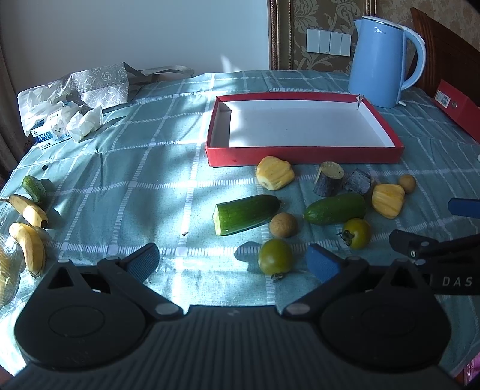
I need to know which of the blue kettle and the green tomato at (x=275, y=256) is farther from the camera. Answer in JSON. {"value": "blue kettle"}
What depth does the camera see the shallow red box at (x=297, y=127) at, in centimeters? No need to be exact. Answer in JSON. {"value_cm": 37}
Am I right that the green tomato at (x=275, y=256) is wider than 7 centimetres? Answer in JSON. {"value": false}
